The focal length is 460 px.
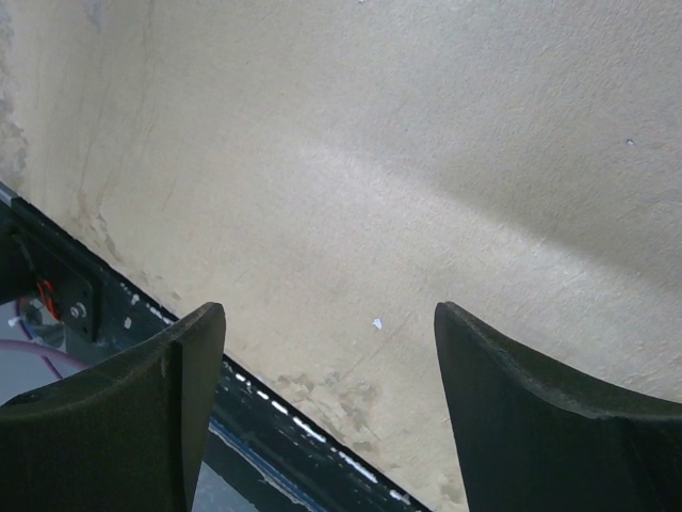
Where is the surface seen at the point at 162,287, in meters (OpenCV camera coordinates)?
(-0.132, 0.023, 0.338)

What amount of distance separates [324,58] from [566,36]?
0.100 metres

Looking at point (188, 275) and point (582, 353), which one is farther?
point (188, 275)

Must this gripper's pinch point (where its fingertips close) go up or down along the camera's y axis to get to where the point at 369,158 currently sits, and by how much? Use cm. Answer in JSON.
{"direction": "up", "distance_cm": 6.3}

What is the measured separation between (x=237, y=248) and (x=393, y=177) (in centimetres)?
11.6

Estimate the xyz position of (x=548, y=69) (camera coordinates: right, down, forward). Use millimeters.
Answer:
(75, -67, 168)

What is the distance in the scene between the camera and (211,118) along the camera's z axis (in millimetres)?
258

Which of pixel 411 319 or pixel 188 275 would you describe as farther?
pixel 188 275

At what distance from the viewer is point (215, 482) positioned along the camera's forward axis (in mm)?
377

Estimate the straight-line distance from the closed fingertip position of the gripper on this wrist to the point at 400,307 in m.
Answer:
0.093

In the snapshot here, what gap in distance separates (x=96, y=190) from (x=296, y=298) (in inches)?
7.30

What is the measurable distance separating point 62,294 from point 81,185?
0.358 feet

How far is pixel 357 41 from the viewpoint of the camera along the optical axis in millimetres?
201

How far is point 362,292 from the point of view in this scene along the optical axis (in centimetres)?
24.4

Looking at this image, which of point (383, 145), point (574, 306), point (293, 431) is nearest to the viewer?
point (574, 306)

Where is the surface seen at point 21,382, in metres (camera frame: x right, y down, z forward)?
(-0.377, 0.149, 0.532)

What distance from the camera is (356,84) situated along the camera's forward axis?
208 millimetres

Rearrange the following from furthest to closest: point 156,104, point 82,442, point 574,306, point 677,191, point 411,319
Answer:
point 156,104
point 411,319
point 574,306
point 677,191
point 82,442

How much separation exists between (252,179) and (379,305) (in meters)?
0.099

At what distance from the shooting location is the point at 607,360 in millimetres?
191

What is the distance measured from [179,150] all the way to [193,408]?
8.02 inches

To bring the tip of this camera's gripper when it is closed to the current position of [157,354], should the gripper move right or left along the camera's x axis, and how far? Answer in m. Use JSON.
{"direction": "left", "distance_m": 0.035}

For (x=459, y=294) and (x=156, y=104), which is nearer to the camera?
(x=459, y=294)

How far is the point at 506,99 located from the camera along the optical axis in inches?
7.03

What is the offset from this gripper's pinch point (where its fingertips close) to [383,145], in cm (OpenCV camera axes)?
(2.3, -6.8, 6.1)

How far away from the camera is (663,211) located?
6.46 inches

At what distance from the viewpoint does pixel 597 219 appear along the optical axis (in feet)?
0.577
